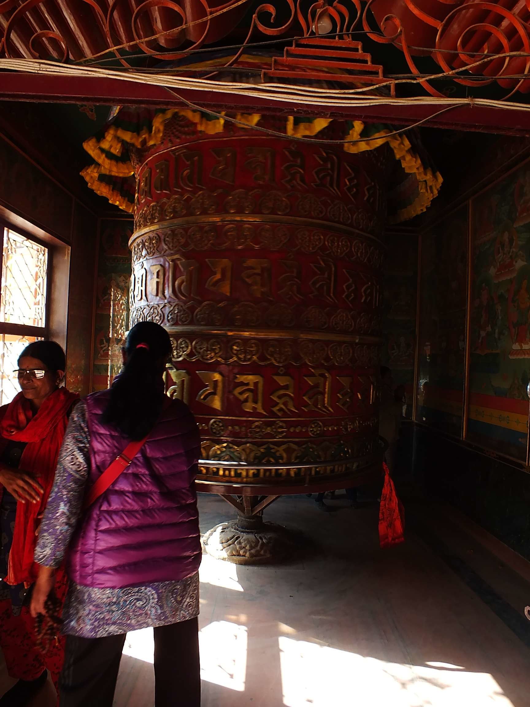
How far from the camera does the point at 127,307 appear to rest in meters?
5.36

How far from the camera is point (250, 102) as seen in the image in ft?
5.20

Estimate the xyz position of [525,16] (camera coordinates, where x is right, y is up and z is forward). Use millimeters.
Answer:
(912, 1180, 1618)

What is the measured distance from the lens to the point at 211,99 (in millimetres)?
1577

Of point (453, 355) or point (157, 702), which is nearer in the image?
point (157, 702)

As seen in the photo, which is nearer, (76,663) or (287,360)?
(76,663)

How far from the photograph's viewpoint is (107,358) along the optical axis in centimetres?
534

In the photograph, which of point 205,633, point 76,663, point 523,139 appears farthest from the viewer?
point 523,139

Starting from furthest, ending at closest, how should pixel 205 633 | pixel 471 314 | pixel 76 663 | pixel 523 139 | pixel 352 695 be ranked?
1. pixel 471 314
2. pixel 523 139
3. pixel 205 633
4. pixel 352 695
5. pixel 76 663

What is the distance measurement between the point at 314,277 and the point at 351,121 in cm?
84

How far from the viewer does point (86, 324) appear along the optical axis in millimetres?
5109

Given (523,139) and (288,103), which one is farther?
(523,139)

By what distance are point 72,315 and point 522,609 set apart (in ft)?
14.6

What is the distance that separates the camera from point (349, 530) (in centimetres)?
396

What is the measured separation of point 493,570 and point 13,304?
420 cm

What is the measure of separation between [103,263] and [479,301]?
3966 mm

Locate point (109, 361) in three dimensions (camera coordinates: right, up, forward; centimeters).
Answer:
(-180, -9, 535)

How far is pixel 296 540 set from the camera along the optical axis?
3711 millimetres

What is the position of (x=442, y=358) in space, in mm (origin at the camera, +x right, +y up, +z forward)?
(1878, -57, 4887)

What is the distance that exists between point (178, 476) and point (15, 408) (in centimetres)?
87

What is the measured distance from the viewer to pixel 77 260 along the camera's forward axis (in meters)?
4.79

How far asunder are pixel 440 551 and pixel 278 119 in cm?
324

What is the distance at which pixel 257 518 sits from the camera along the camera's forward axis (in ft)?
11.9
